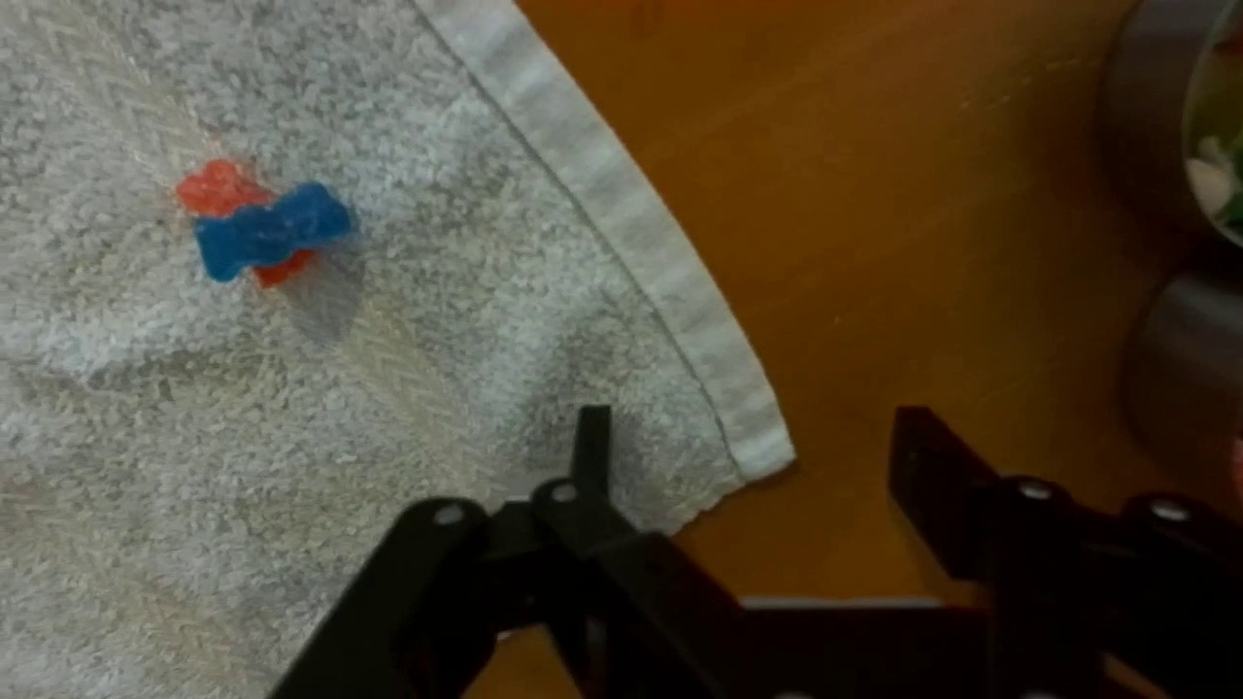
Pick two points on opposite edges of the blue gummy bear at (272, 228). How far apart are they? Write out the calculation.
Physical size: about 1.1 cm
Opposite edges: (266, 207), (283, 260)
Apparent size = sqrt((283 - 266)^2 + (260 - 207)^2) = 56 px
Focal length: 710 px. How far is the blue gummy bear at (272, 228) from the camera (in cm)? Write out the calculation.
Distance = focal length * physical size / apparent size = 710 * 1.1 / 56 = 13.9 cm
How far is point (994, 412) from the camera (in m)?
0.17
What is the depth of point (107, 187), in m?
0.15
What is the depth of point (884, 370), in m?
0.17
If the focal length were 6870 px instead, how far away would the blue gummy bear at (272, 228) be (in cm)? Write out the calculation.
Distance = focal length * physical size / apparent size = 6870 * 1.1 / 56 = 134.9 cm
